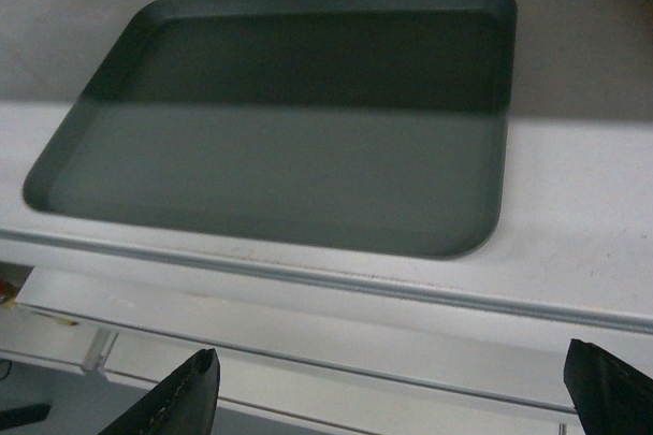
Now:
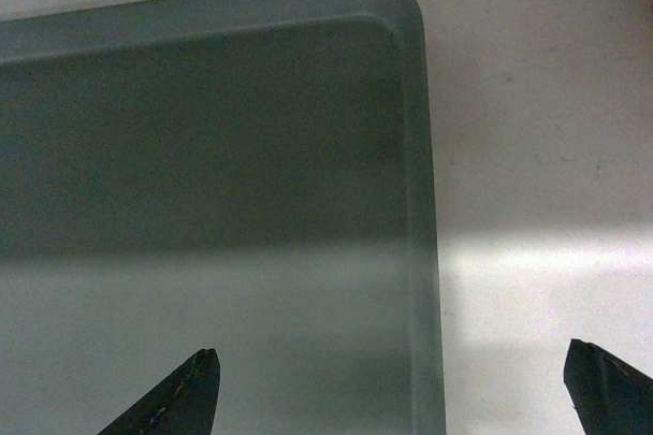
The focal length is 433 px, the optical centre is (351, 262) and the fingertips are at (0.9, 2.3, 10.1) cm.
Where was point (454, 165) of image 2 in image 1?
[523, 86]
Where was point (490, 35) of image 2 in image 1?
[554, 26]
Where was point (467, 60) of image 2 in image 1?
[539, 38]
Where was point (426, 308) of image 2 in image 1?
[498, 142]
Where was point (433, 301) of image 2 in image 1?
[502, 139]
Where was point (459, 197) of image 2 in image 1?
[524, 100]
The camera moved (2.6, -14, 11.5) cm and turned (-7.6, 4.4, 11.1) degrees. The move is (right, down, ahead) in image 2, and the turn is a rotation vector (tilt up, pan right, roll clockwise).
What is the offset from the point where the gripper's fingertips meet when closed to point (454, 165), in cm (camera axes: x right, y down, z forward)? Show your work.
In image 1: (523, 86)
Lens distortion: small
Without the rotation = (523, 86) rotated by (7.6, -4.4, -11.1) degrees = (452, -8)
Disparity in y = -8 - 165 = -173 px
Pixels from centre = -8 - 262 = -270 px
Depth = (focal length * move down - pixels from centre * move ahead) / disparity = (433 * (-14) - (-270) * 11.5) / (-173) = (-6062 - (-3105)) / (-173) = -2957 / (-173) = 17.1 cm
Right of the camera = (x - centre x) * depth / focal length = (454 - 351) * 17.1 / 433 = 4.1 cm
Down from the camera = (y - centre y) * depth / focal length = (165 - 262) * 17.1 / 433 = -3.8 cm
From the fingertips = (right, down, depth) - fingertips = (4.1, -3.8, 17.1) - (0.9, 2.3, 10.1) = (3.2, -6.1, 7.0) cm
Would the fingertips close on that exact spot? no
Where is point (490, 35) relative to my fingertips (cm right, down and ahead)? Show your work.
In image 1: (554, 26)
Lens distortion: small
Without the rotation = (554, 26) rotated by (7.6, -4.4, -11.1) degrees = (474, -81)
Disparity in y = -81 - 35 = -116 px
Pixels from centre = -81 - 262 = -343 px
Depth = (focal length * move down - pixels from centre * move ahead) / disparity = (433 * (-14) - (-343) * 11.5) / (-116) = (-6062 - (-3944.5)) / (-116) = -2117.5 / (-116) = 18.3 cm
Right of the camera = (x - centre x) * depth / focal length = (490 - 351) * 18.3 / 433 = 5.9 cm
Down from the camera = (y - centre y) * depth / focal length = (35 - 262) * 18.3 / 433 = -9.6 cm
From the fingertips = (right, down, depth) - fingertips = (5.9, -9.6, 18.3) - (0.9, 2.3, 10.1) = (5.0, -11.9, 8.2) cm
Would the fingertips close on that exact spot? no
